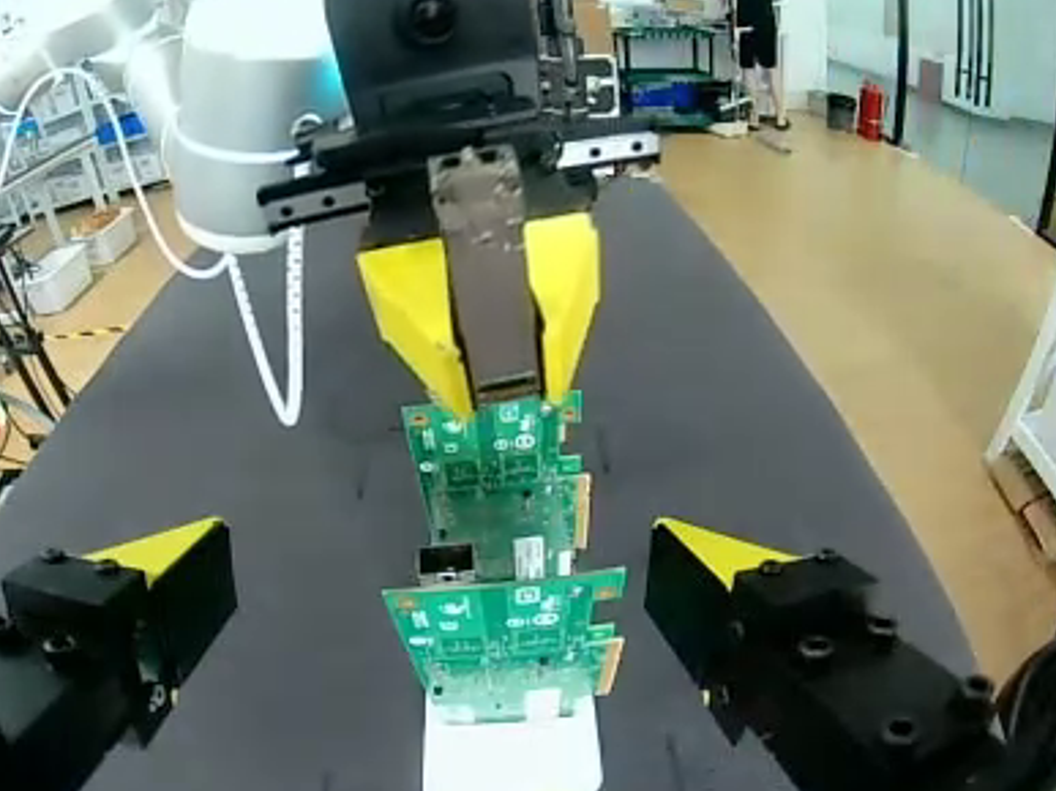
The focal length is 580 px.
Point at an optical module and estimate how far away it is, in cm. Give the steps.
Location: (492, 238)
Opposite edges: (447, 280), (529, 270)
Size in the image = √((529 - 447)² + (280 - 270)²) = 83 px
Real size ≈ 1.4 cm
Distance from the camera = focal length · real size / size in the image = 580 · 1.4 / 83 = 9.8 cm
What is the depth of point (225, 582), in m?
0.103
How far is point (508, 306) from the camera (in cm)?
10.3
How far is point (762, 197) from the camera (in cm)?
252.2
